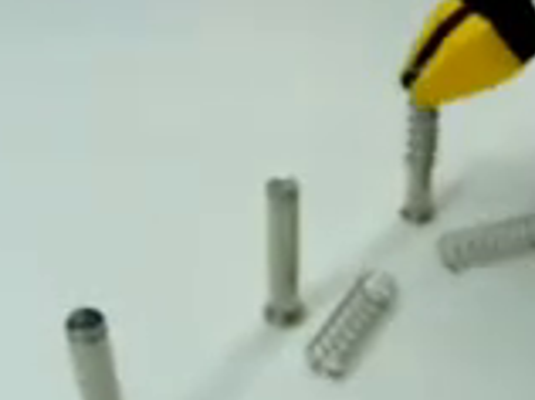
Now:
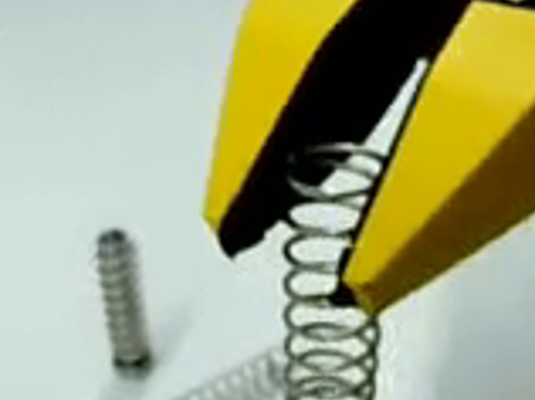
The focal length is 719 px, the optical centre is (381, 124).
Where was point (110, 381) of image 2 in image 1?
[397, 223]
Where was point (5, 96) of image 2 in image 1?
[309, 22]
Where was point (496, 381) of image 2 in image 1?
out of view
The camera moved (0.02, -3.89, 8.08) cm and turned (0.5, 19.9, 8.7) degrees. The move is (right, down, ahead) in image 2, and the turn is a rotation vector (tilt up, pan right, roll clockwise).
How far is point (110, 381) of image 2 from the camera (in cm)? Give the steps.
Same point in image 1: (397, 223)
Lens distortion: too large to triangulate
Estimated depth ≈ 24.5 cm
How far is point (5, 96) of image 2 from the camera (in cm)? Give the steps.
Same point in image 1: (309, 22)
Lens distortion: too large to triangulate
Estimated depth ≈ 53.3 cm
